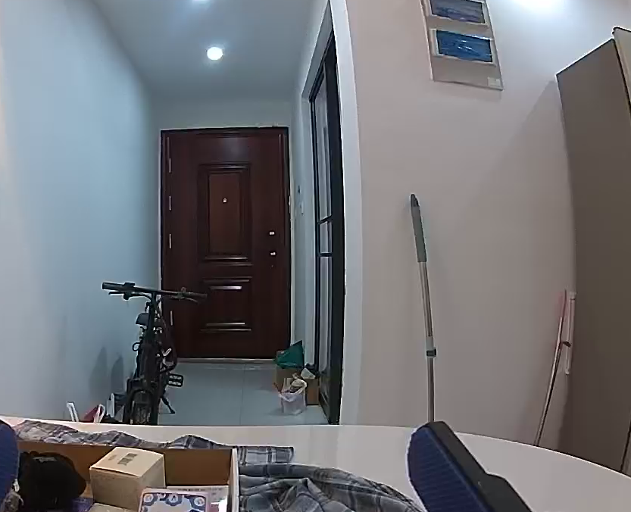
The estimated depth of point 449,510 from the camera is 0.09 meters.
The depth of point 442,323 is 1.66 meters.
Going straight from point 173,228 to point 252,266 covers 0.82 meters.
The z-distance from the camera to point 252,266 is 4.29 meters.
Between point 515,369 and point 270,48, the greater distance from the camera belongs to point 270,48.
